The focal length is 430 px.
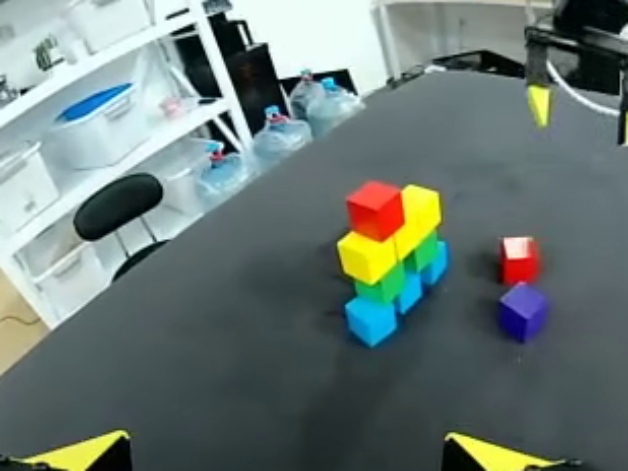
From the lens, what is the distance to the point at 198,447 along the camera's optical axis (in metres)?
0.303

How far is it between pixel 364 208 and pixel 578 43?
0.292 meters

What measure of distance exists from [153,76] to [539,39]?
192.9cm

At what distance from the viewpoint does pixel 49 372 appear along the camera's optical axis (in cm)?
41.1

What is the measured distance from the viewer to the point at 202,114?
5.502ft

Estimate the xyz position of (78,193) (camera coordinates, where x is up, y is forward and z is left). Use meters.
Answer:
(0.170, 1.377, 0.843)

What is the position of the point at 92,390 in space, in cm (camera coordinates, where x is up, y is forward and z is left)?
(-15.6, 37.6, 22.7)

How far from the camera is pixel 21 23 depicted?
1.333 m

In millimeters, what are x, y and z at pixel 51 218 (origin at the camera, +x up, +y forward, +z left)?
(85, 1338, 938)

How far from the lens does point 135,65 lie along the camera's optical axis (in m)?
1.806

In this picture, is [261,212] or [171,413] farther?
[261,212]

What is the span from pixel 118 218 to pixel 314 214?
92.6cm

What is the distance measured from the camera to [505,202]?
46.3 centimetres

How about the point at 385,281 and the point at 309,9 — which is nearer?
the point at 385,281

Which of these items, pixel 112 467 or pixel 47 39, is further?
pixel 47 39

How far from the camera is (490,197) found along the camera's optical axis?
0.473 m

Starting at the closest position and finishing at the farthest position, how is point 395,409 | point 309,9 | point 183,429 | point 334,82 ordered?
point 395,409 < point 183,429 < point 334,82 < point 309,9

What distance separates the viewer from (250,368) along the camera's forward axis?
0.359 m

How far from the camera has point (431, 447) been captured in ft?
0.861

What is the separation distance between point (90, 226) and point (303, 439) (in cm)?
115.1

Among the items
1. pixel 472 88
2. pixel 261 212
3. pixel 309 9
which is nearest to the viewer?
pixel 261 212

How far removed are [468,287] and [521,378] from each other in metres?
0.107

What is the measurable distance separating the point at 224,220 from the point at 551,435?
1.538 feet
